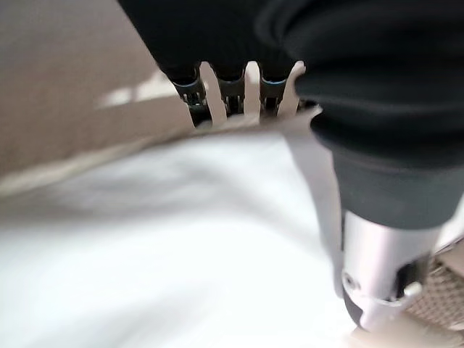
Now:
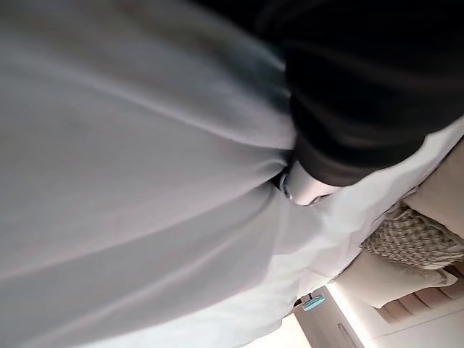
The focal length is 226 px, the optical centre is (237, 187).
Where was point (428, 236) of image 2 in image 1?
out of view
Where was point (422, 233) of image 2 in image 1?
out of view
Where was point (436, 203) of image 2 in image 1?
out of view
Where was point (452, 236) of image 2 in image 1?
out of view
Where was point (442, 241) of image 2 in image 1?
out of view
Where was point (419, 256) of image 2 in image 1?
out of view
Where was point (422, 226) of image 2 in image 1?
out of view
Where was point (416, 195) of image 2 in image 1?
out of view
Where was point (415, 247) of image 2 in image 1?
out of view
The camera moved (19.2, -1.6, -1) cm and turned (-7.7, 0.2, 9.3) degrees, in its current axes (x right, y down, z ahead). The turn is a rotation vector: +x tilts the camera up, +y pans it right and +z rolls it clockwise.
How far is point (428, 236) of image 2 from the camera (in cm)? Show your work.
Match in image 1: out of view, so can't triangulate
Estimated depth: about 70.8 cm
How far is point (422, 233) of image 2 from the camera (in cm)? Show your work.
Match in image 1: out of view, so can't triangulate
Estimated depth: about 71.6 cm
